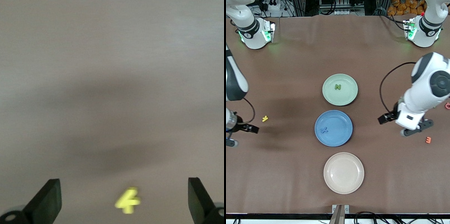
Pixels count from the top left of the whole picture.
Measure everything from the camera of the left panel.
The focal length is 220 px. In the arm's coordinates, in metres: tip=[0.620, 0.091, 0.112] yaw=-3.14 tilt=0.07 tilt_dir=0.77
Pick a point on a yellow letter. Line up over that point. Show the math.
Yellow letter: pixel (128, 200)
Going straight down, the gripper lands at: (134, 134)
Error right in the image ≈ -0.009 m
Error up in the image ≈ -0.093 m
Image right, in the arm's axes = (cos(yaw), sin(yaw)) = (cos(-3.14), sin(-3.14)) = (-1.000, -0.002)
Image up, in the arm's axes = (-sin(yaw), cos(yaw)) = (0.002, -1.000)
Move = error right * image right + error up * image up = -0.009 * (-1.000, -0.002) + (-0.093) * (0.002, -1.000) = (0.009, 0.093) m
Goal = tip + move = (0.620, 0.091) + (0.009, 0.093) = (0.629, 0.184) m
Distance to move = sqrt(0.009^2 + 0.093^2) = 0.093 m
Lined up before moving (within 0.02 m)? 0.093 >= 0.02, so no
